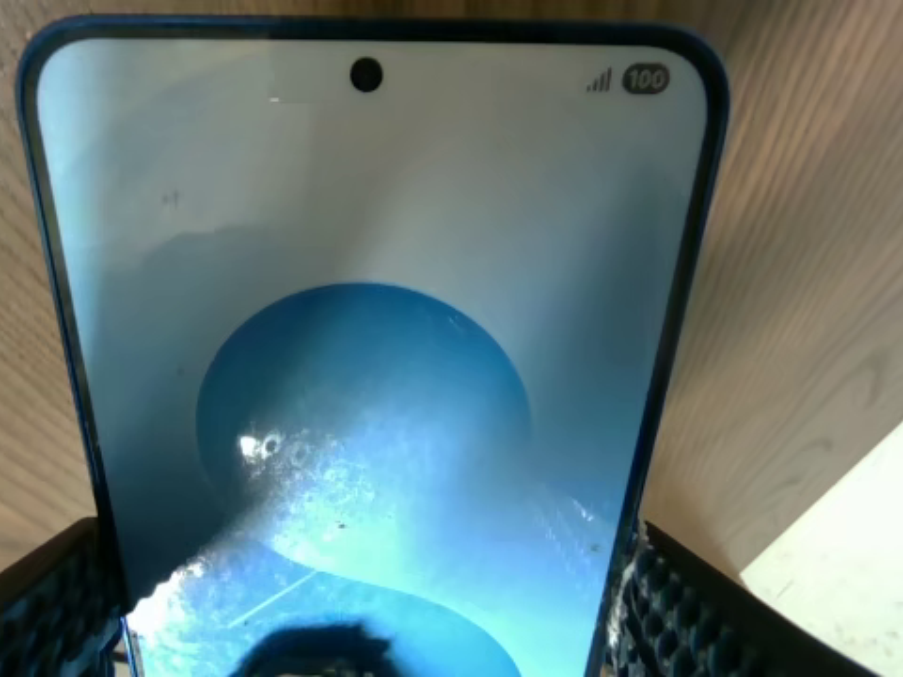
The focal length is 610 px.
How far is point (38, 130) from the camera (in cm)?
6.8
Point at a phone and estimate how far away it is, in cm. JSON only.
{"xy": [375, 207], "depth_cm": 6.9}
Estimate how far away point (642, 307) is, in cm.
7.3
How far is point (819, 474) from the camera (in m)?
0.56
